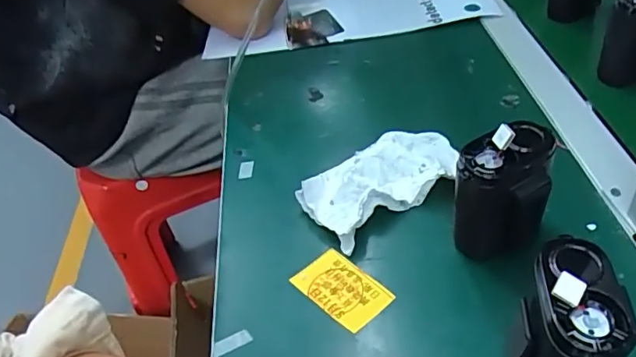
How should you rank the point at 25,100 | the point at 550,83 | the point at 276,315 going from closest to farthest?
the point at 276,315 → the point at 550,83 → the point at 25,100

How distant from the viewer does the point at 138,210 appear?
0.937 metres

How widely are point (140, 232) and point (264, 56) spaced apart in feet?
1.551

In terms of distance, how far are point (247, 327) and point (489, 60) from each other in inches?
14.33

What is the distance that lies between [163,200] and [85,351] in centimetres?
62.0

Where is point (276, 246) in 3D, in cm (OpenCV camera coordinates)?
(-3.1, 5.2, 40.8)

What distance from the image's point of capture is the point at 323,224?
1.298ft

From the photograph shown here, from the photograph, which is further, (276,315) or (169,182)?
(169,182)

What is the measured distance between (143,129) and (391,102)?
423 millimetres

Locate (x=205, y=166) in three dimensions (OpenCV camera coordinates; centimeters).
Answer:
(-17.8, -1.9, 86.8)

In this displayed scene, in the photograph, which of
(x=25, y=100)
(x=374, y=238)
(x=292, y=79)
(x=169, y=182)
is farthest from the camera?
(x=169, y=182)

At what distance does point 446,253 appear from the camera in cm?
37.1

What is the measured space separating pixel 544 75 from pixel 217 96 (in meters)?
0.463

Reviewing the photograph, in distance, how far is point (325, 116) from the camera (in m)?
0.529

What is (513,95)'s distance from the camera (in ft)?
1.617

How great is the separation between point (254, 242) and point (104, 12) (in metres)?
0.442

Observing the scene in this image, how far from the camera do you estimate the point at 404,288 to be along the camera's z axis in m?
0.360

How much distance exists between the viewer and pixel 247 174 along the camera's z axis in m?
0.471

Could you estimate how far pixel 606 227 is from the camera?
36.3cm

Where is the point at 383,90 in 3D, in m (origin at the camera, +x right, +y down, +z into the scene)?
(0.068, -0.091, 0.536)

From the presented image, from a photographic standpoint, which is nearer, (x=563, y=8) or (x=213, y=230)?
(x=563, y=8)

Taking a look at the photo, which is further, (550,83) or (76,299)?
(550,83)

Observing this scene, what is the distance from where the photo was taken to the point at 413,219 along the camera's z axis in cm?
40.0
